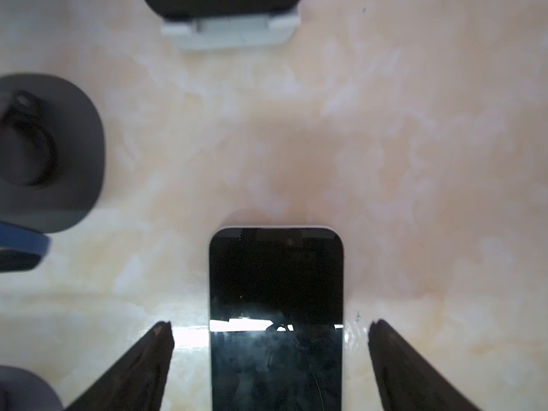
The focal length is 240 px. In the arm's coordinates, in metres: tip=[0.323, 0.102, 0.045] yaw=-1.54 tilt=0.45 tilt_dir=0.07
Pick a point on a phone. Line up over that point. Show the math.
Phone: at (276, 269)
Spot straight below the gripper: (270, 303)
Offset right in the picture: about 0.004 m
Offset up in the picture: about 0.017 m
Picture right, in the arm's axes = (cos(yaw), sin(yaw)) = (cos(-1.54), sin(-1.54)) = (0.031, -1.000)
Picture up, in the arm's axes = (-sin(yaw), cos(yaw)) = (1.000, 0.031)
Move = offset right * picture right + offset up * picture up = 0.004 * (0.031, -1.000) + 0.017 * (1.000, 0.031) = (0.017, -0.003) m
New position = tip + move = (0.323, 0.102) + (0.017, -0.003) = (0.340, 0.099) m
Distance to move = sqrt(0.017^2 + (-0.003)^2) = 0.017 m
Lined up before moving (within 0.02 m)? 0.017 < 0.02, so yes
